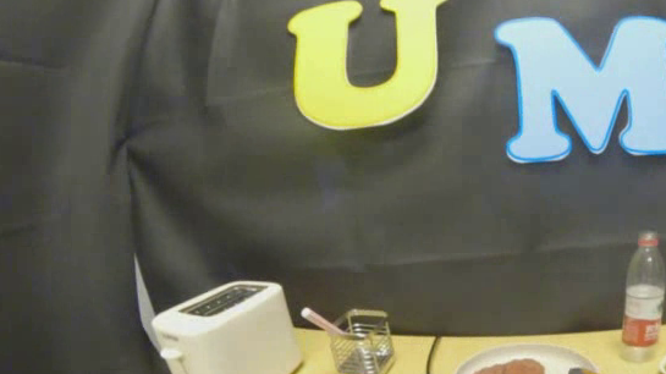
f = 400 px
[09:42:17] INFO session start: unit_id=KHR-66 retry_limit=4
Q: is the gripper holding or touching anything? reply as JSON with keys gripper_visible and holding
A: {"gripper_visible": false, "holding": null}
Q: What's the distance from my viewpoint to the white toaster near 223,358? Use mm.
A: 499mm.
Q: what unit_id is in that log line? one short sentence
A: The unit_id is KHR-66.
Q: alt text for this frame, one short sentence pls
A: Kitchen items on a wooden table in front of a black cloth backdrop with big colorful letters.
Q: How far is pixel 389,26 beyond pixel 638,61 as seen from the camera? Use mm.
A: 214mm.
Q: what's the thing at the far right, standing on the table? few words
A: a clear plastic bottle with a red cap
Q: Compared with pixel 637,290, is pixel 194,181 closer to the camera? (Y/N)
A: N.
